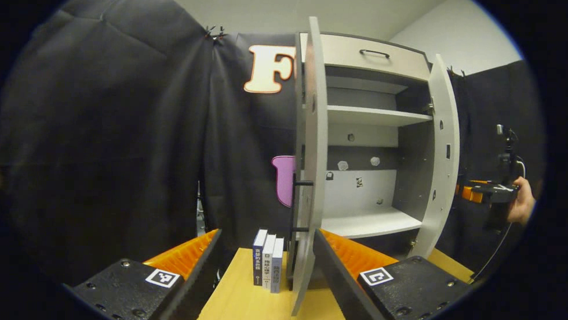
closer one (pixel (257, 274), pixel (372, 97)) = Pixel (257, 274).
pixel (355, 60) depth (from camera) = 47.0 cm.
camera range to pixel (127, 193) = 34.4 cm.
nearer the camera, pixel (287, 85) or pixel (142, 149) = Pixel (142, 149).
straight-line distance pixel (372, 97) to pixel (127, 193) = 98.9 cm.
